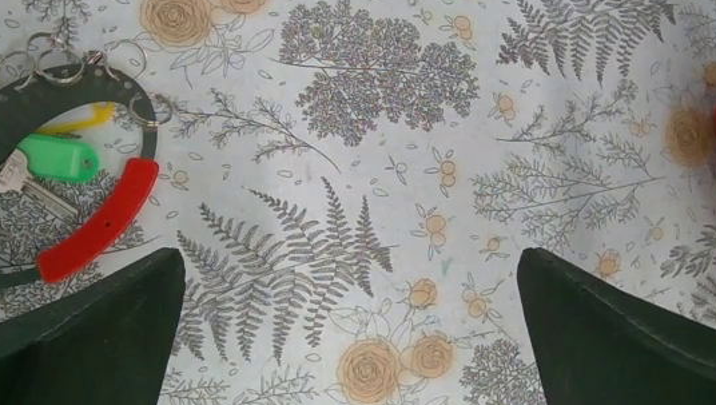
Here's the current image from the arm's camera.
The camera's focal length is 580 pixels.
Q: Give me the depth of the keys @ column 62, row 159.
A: 11.8 in
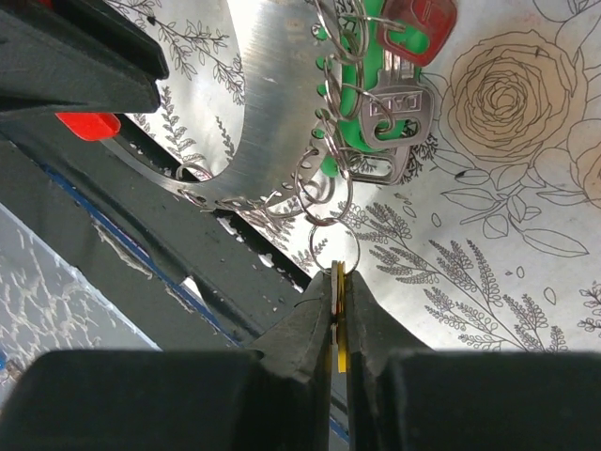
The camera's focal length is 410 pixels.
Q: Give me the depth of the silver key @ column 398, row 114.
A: 4.9 in
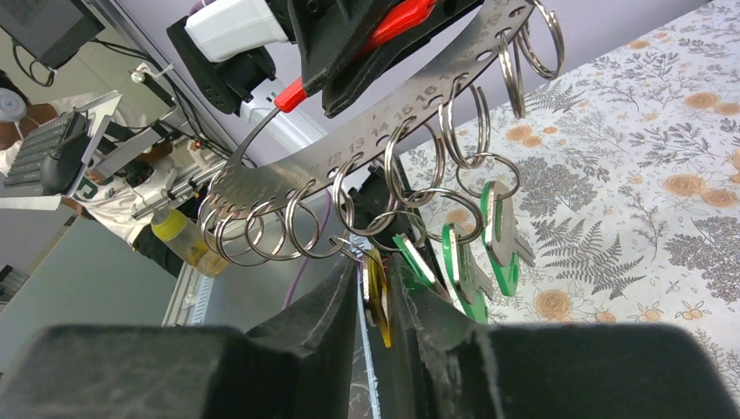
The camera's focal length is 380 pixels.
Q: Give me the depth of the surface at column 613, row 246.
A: 18.5 in
